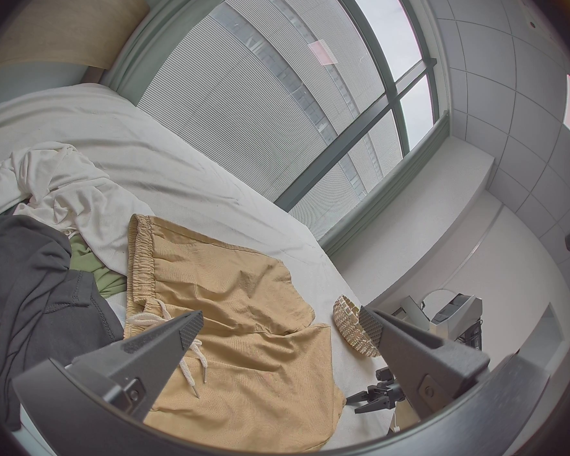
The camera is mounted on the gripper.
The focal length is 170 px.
I wonder if pixel [231, 205] is further away from the camera than pixel [338, 172].
=> no
Please determine how far apart pixel [168, 170] and pixel [388, 236] are.
=> 86.5 inches
Pixel [251, 219] vs pixel [388, 236]: is the first one nearer the camera?
=> yes
Estimate the distance from the camera to pixel [168, 170].
=> 17.5 inches
